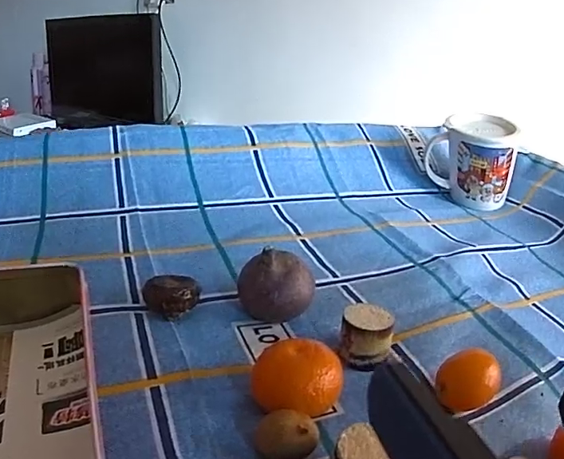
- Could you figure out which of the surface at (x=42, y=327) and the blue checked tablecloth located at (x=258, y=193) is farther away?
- The blue checked tablecloth located at (x=258, y=193)
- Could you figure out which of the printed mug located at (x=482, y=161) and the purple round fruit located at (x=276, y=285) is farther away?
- The printed mug
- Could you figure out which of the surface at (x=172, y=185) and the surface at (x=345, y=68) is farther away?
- The surface at (x=345, y=68)
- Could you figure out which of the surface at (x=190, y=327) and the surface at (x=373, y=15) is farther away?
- The surface at (x=373, y=15)
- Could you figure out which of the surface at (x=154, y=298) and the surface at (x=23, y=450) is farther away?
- The surface at (x=154, y=298)
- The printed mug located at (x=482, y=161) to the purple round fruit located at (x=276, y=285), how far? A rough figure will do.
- 14 inches
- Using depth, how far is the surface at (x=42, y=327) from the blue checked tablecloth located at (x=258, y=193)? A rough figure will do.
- 11 inches
